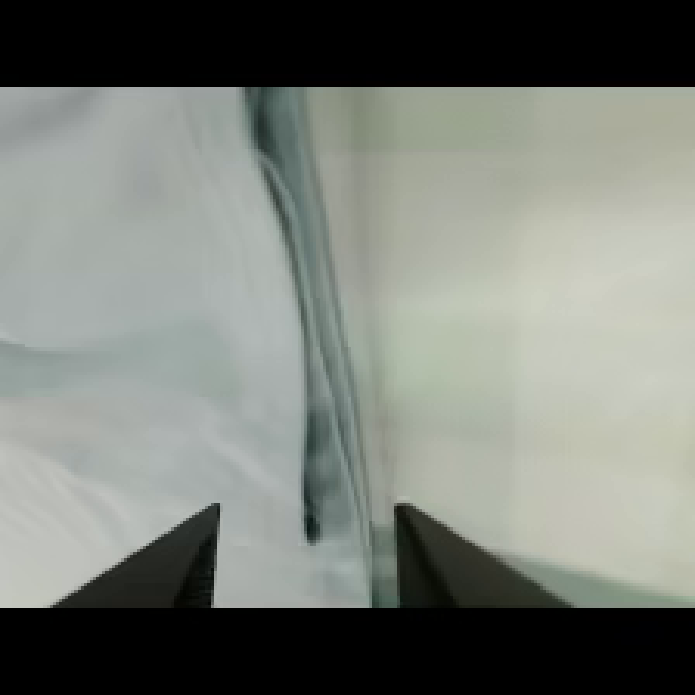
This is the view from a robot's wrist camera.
Prompt: Tell me the distance from the viewpoint to the spot at (88, 541).
[A] 0.258 m
[B] 0.367 m
[C] 0.522 m
[D] 0.744 m
Response: B

Prompt: How far does the camera sit from the spot at (125, 122)?
[A] 0.345 m
[B] 0.200 m
[C] 0.596 m
Response: B

Prompt: Could you estimate how far the spot at (674, 274) is from the camera?
[A] 0.301 m
[B] 0.156 m
[C] 1.121 m
[D] 0.581 m
Response: B

Prompt: Depth reading at the spot at (510, 252)?
[A] 0.169 m
[B] 0.094 m
[C] 0.029 m
[D] 0.053 m
Response: A

